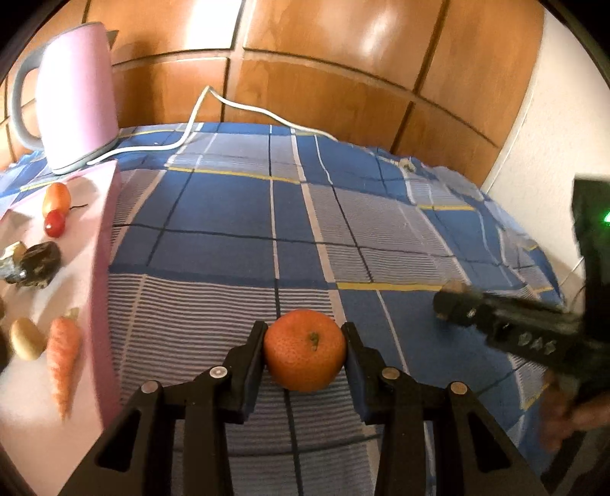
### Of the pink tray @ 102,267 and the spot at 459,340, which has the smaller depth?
It's the pink tray @ 102,267.

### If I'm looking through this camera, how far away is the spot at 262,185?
That's 0.24 metres.

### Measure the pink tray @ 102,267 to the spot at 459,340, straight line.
About 0.27 metres, straight-line.

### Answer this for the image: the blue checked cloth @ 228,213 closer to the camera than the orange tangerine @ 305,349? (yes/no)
no

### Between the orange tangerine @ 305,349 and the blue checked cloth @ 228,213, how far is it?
approx 0.15 metres

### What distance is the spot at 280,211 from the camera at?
Somewhere near 0.22 metres.

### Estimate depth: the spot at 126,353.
Its depth is about 0.09 metres.

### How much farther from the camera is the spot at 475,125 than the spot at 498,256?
That's about 0.12 metres.

